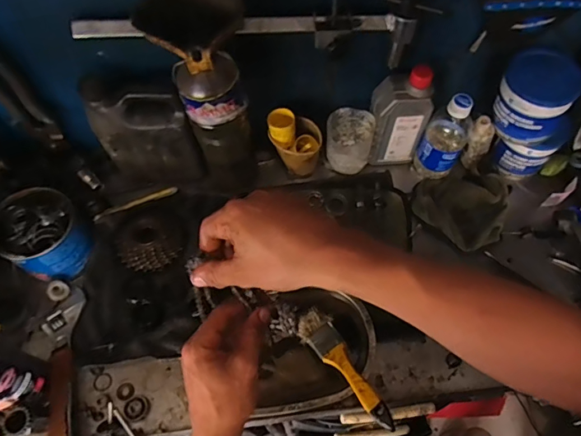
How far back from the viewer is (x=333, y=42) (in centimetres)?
51.0

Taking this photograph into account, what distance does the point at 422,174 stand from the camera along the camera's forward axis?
724mm

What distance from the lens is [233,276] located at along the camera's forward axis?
367 millimetres

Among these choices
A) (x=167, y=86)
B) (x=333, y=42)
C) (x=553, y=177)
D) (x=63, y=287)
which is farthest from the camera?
(x=553, y=177)

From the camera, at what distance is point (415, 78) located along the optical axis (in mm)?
592

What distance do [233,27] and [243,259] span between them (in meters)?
0.24

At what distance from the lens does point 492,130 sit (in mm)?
643

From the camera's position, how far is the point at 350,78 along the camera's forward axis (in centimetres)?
63.3

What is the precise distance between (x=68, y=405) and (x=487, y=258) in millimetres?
585

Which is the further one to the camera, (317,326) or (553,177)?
(553,177)

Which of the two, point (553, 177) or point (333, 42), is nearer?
point (333, 42)

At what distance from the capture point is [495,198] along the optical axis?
0.66 m

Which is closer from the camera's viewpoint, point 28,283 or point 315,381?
point 315,381

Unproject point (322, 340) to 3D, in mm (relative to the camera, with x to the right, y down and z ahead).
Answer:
(42, 157, 567)

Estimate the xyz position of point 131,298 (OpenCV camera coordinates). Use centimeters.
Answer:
(-21.8, 11.1, 63.6)

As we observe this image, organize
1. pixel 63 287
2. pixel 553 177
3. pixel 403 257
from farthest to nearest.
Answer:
1. pixel 553 177
2. pixel 63 287
3. pixel 403 257

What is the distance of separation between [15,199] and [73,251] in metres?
0.10

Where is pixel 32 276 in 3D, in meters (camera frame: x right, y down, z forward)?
(-0.351, 0.079, 0.642)

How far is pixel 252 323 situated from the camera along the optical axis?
446mm

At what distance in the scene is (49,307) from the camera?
635 mm

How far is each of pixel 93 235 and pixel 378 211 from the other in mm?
422

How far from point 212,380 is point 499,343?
0.24 m

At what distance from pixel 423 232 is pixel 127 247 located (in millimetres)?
438
